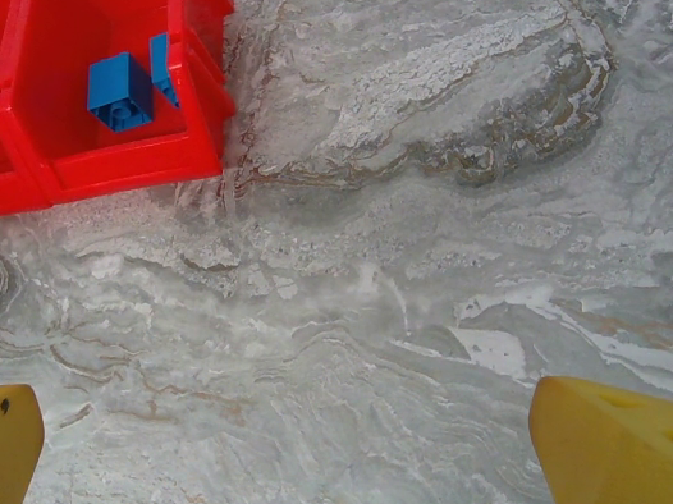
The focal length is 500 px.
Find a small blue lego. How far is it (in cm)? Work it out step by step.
Location: (120, 101)
Edge pixels: (108, 59), (131, 128)
Size in the image = √((131 - 108)² + (128 - 59)²) = 73 px
Actual size ≈ 4.8 cm
Depth = focal length · actual size / size in the image = 500 · 4.8 / 73 = 32.9 cm
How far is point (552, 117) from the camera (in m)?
0.266
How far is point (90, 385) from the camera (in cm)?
30.1
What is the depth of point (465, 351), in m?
0.241
